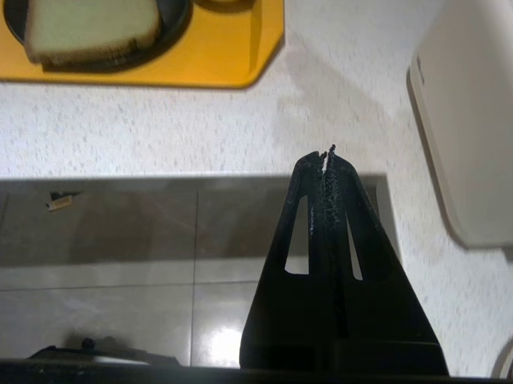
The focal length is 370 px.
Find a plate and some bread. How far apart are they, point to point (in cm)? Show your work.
Plate: pixel (16, 7), depth: about 40.8 cm
Bread: pixel (92, 23), depth: about 39.0 cm
Difference in the image plane: about 9.9 cm
Depth difference = 40.8 - 39.0 = 1.8 cm
Distance = sqrt(difference in the image plane^2 + depth difference^2) = sqrt(9.9^2 + 1.8^2) = 10.1 cm
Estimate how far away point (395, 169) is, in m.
0.40
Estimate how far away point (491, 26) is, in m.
0.28
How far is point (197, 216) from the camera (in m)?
1.23
